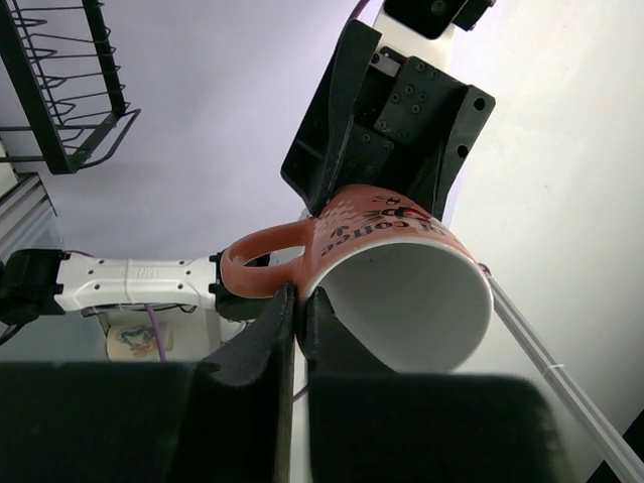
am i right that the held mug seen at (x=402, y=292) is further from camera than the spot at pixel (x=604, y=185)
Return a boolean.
False
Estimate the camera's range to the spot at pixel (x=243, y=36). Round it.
65 centimetres
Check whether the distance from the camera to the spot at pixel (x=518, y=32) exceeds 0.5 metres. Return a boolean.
True
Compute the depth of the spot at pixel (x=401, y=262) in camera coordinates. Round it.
18 centimetres
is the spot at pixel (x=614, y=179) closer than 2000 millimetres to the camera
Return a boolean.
True
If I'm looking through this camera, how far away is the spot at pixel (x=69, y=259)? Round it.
51 centimetres
